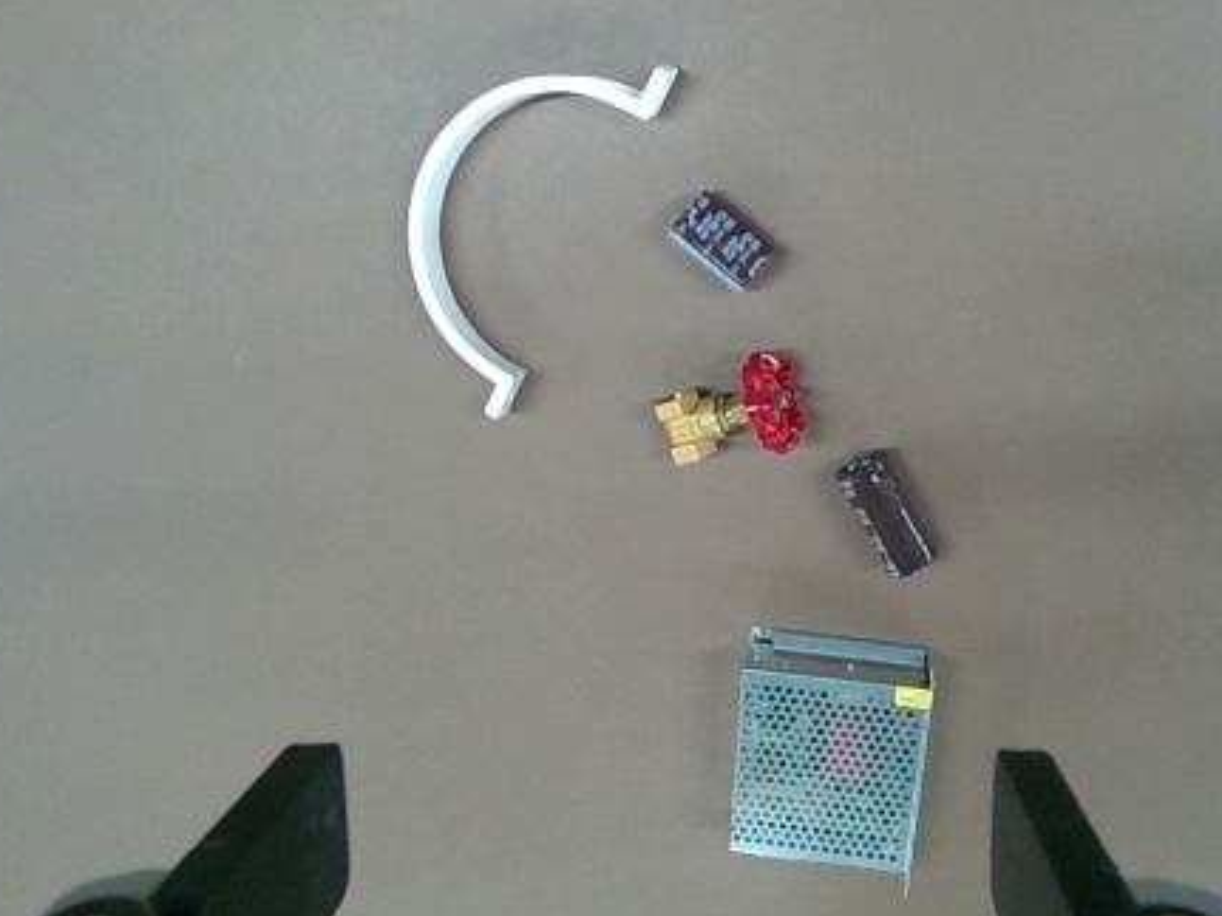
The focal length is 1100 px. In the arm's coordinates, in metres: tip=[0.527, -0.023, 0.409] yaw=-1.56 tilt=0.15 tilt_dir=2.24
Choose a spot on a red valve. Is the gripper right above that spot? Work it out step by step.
Red valve: at (775, 395)
Where the gripper would land: (811, 372)
Gap right in the picture ≈ -0.015 m
Gap up in the picture ≈ -0.006 m
Picture right, in the arm's axes = (cos(yaw), sin(yaw)) = (cos(-1.56), sin(-1.56)) = (0.011, -1.000)
Picture up, in the arm's axes = (-sin(yaw), cos(yaw)) = (1.000, 0.011)
Move = gap right * picture right + gap up * picture up = -0.015 * (0.011, -1.000) + (-0.006) * (1.000, 0.011) = (-0.006, 0.015) m
Target = tip + move = (0.527, -0.023) + (-0.006, 0.015) = (0.521, -0.008) m
Distance to move = sqrt((-0.006)^2 + 0.015^2) = 0.016 m
Lined up (within 0.02 m)? 0.016 < 0.02, so yes
